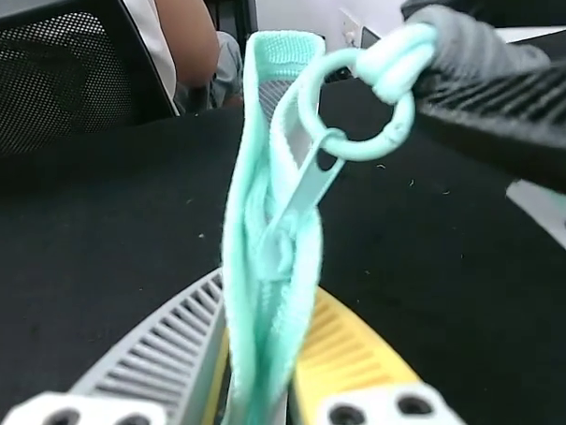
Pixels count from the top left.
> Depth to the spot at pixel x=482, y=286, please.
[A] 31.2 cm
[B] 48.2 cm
[A] 31.2 cm
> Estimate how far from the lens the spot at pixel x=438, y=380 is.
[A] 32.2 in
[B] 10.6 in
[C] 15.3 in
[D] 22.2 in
[B] 10.6 in
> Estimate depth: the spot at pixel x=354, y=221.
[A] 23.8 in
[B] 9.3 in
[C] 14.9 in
[C] 14.9 in
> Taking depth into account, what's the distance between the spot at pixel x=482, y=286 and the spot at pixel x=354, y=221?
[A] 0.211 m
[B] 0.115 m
[B] 0.115 m
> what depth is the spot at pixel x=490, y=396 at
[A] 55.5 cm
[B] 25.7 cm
[B] 25.7 cm
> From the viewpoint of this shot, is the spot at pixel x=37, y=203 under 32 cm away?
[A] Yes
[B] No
[B] No
